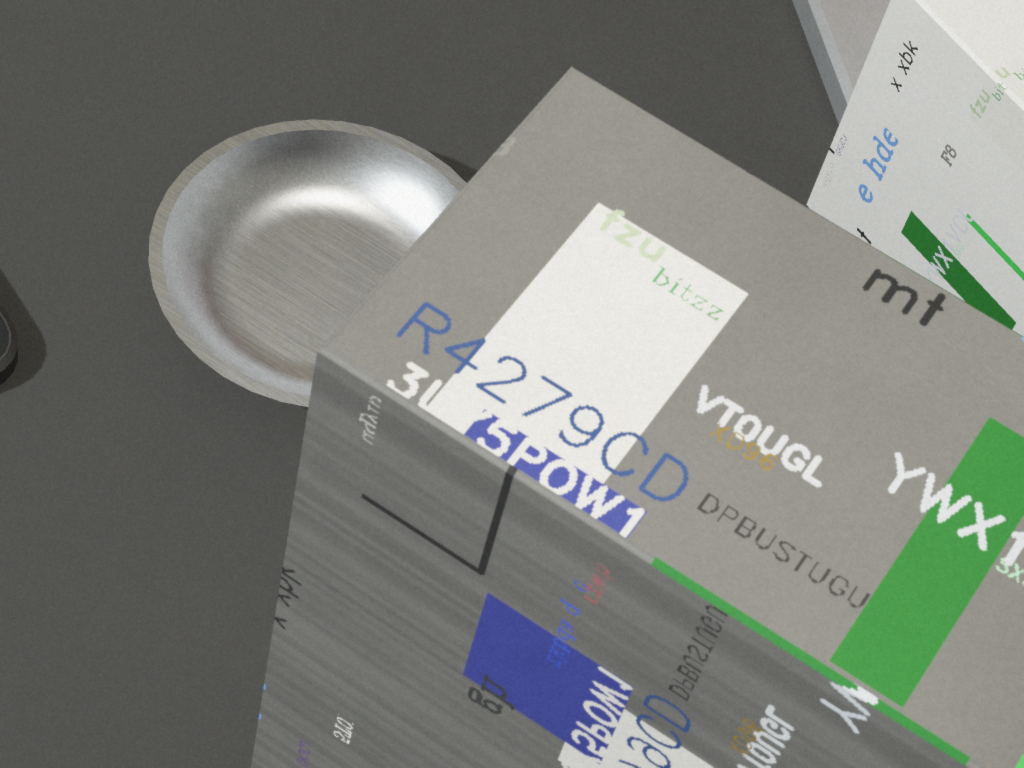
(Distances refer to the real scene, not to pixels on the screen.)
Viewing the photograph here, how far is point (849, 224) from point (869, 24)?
2.70 inches

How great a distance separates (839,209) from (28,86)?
194mm

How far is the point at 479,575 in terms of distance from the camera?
1.052 ft

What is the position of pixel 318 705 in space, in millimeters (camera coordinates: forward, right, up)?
(374, -29, -48)

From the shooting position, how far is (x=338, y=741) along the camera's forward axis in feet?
1.243

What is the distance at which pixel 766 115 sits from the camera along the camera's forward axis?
24.68 inches

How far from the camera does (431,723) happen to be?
1.172ft

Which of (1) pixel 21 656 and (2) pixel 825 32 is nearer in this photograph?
(1) pixel 21 656

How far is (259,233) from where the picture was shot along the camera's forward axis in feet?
1.897

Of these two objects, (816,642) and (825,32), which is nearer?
(816,642)

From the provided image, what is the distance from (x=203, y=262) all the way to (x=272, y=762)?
194 mm

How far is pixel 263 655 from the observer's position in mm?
524

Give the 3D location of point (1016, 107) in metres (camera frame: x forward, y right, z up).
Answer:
(0.523, 0.105, 0.058)

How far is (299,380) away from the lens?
55.6 centimetres

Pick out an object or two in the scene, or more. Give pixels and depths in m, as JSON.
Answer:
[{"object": "bowl", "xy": [287, 242], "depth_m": 0.578}]

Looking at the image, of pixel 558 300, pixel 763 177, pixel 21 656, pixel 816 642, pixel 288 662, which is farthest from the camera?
pixel 763 177

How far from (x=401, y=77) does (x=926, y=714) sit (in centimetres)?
35.3

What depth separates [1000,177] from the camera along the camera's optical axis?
53.8 centimetres
